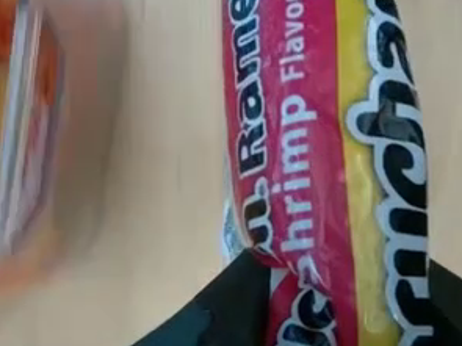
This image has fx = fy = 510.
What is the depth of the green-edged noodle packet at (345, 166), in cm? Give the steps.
Real size ~ 3.0 cm
Endpoints: (231, 173), (426, 162)
Apparent size = sqrt((426 - 231)**2 + (173 - 162)**2) = 195 px
Depth = focal length * real size / apparent size = 510 * 3.0 / 195 = 7.8 cm
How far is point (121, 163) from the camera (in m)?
0.255
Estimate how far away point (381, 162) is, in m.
0.071
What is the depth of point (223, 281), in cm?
8.2
